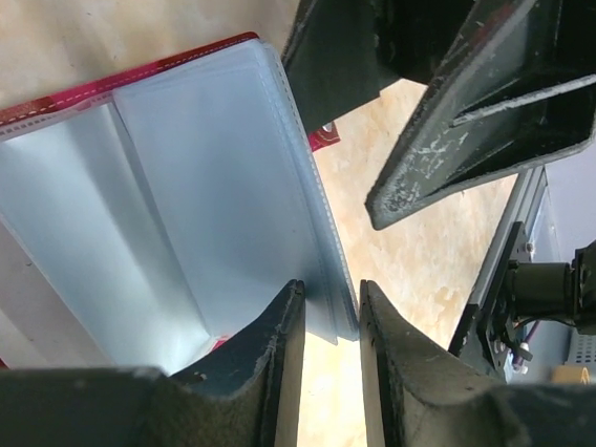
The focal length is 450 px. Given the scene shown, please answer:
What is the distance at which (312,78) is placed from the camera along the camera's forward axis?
17.5cm

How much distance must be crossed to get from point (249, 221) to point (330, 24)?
0.084 m

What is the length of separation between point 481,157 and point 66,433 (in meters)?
0.137

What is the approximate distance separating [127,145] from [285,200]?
0.052m

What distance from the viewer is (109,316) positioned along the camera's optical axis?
0.141m

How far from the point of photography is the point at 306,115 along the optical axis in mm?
181

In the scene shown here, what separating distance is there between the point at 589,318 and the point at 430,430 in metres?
0.451

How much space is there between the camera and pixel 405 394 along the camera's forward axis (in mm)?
65

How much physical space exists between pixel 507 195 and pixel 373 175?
324mm

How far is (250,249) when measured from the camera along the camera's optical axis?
14.6cm

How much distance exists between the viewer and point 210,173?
13.7 centimetres

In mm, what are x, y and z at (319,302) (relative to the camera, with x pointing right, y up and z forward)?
(7, -25, 144)

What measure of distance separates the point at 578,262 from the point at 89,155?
0.462 m

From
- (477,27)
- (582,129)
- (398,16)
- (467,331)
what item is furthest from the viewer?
(467,331)

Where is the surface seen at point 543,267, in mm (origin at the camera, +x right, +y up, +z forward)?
(261, -46, 462)

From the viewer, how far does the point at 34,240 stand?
0.128 m

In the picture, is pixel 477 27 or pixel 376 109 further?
pixel 376 109

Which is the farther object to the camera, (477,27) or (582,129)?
(582,129)

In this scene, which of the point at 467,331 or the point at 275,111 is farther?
the point at 467,331

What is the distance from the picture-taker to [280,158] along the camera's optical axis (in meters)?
0.124

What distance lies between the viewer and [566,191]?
714mm

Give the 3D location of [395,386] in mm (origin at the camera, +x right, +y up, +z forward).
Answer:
(16, -28, 75)

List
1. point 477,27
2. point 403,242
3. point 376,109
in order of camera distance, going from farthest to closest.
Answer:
1. point 403,242
2. point 376,109
3. point 477,27
